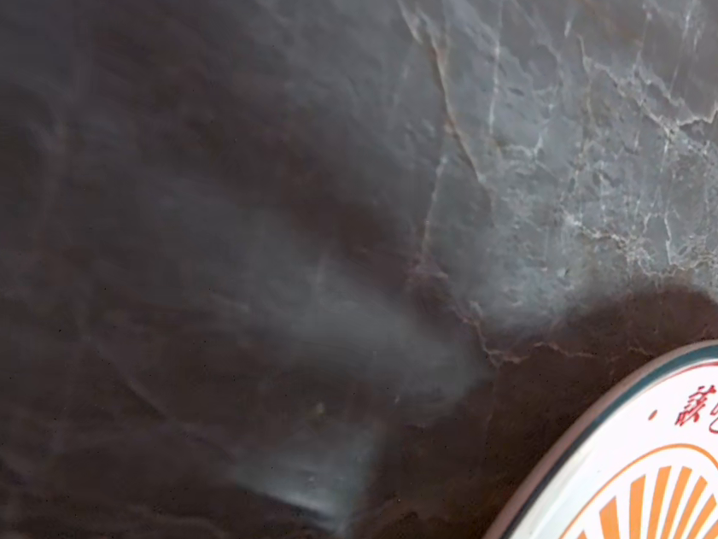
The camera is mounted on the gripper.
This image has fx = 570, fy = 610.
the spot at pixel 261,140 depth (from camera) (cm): 8.9
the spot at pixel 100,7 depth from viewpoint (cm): 7.9
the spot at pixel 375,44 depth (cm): 9.4
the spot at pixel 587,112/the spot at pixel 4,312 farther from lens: spot at pixel 587,112
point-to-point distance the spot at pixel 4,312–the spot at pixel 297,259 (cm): 3.3
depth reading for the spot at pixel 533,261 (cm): 11.4
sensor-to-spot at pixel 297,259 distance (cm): 9.2
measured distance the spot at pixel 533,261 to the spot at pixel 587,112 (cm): 3.3
